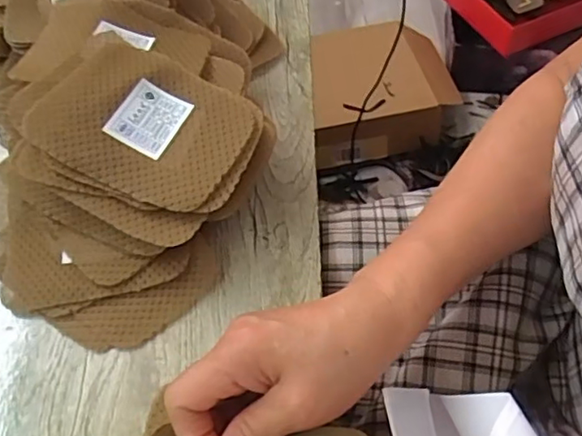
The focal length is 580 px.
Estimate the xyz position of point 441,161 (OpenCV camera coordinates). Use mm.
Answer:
(285, -107, 1086)

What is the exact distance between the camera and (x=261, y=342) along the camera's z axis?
0.923ft

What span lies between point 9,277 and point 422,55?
36.82 inches

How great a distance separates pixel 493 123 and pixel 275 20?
25.5 cm

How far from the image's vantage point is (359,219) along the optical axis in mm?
436

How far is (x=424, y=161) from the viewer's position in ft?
3.598

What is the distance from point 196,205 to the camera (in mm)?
362

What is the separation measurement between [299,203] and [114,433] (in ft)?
0.630

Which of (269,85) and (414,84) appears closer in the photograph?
(269,85)

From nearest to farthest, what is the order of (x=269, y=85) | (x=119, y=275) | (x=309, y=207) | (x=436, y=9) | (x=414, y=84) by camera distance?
(x=119, y=275)
(x=309, y=207)
(x=269, y=85)
(x=414, y=84)
(x=436, y=9)

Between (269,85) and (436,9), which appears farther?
(436,9)

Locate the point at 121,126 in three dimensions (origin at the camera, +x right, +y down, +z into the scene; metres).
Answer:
(-0.109, -0.059, 0.381)

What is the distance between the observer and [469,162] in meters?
0.352

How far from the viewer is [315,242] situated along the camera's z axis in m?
0.410

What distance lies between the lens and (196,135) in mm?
381

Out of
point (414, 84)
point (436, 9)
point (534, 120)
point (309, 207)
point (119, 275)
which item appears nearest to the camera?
point (534, 120)

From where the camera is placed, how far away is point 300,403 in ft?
0.902

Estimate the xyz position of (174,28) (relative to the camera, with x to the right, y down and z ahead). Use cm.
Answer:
(-9.2, -15.0, 46.2)

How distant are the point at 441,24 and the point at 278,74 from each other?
95.6 centimetres

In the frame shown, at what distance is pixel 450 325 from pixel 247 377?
15.0 cm

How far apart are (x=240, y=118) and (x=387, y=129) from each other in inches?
28.91

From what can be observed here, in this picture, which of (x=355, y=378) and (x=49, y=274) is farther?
(x=49, y=274)

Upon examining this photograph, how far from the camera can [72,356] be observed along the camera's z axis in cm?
37.6
